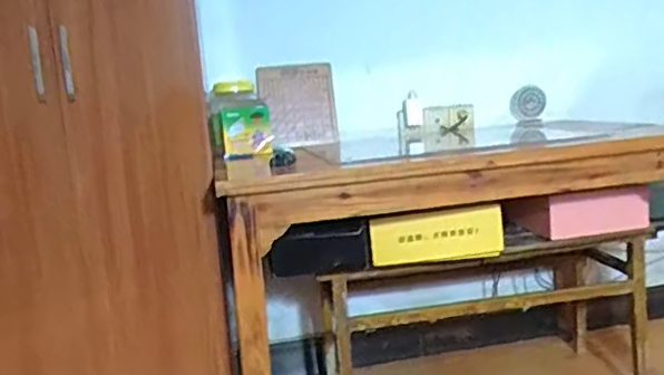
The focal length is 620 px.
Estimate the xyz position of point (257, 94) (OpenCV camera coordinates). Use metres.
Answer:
(-0.193, -0.243, 1.625)

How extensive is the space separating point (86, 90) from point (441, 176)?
2.265 feet

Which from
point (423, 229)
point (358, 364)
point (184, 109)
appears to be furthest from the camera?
point (358, 364)

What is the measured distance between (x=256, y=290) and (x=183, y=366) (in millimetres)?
395

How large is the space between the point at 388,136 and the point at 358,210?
0.57m

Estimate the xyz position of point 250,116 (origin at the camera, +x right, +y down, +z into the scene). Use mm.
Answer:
(-205, -177, 1563)

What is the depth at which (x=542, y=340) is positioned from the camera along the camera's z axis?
1923 millimetres

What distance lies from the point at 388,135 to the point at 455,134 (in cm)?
20.8

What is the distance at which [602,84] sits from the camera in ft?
6.69

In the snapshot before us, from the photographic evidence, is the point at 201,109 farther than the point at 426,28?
No

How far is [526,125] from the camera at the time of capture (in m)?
1.89

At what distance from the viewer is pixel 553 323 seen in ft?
6.25

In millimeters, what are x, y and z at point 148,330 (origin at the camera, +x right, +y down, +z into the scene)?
(-433, 338, 1472)

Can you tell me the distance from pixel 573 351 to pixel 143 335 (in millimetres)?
1277

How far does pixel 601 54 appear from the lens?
200.7 centimetres

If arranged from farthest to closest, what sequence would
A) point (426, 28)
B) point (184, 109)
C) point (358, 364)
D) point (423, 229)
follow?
point (358, 364), point (426, 28), point (423, 229), point (184, 109)

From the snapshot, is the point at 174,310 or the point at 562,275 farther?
the point at 562,275

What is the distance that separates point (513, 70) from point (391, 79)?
43.8 cm

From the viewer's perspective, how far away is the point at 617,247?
1.62 m

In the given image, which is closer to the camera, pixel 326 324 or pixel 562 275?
pixel 326 324

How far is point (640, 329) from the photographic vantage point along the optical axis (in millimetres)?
1609

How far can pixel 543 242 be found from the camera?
5.134 feet

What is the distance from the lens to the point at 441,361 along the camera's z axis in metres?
2.03
